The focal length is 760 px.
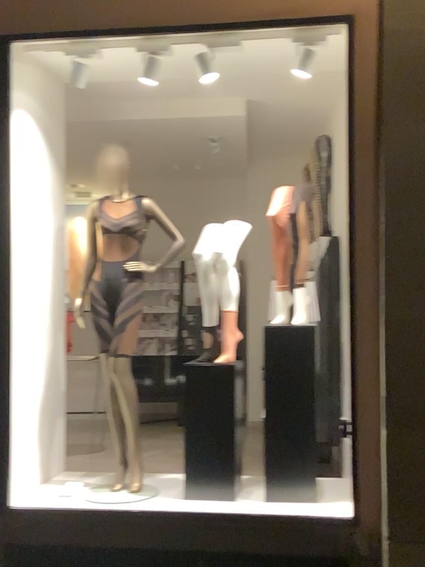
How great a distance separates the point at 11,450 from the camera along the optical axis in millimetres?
3987

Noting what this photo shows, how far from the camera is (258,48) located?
3.86 meters

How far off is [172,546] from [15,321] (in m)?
1.42

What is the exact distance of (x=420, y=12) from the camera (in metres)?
3.51

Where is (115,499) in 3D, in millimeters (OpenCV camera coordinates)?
(-485, 1088, 3857)

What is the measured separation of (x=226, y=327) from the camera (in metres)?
4.05

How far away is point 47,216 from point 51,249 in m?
0.19

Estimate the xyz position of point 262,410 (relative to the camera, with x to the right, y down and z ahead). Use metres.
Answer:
(0.26, 0.65, 3.87)

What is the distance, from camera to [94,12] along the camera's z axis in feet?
12.6

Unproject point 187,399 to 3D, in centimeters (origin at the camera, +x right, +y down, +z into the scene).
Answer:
(-13, 60, 397)

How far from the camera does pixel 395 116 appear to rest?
138 inches

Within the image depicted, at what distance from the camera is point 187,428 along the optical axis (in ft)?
13.0

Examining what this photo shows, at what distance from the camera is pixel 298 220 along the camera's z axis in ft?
13.4

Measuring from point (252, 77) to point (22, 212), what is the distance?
1.56 metres

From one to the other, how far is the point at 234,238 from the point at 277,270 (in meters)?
0.29

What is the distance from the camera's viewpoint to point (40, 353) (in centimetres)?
432
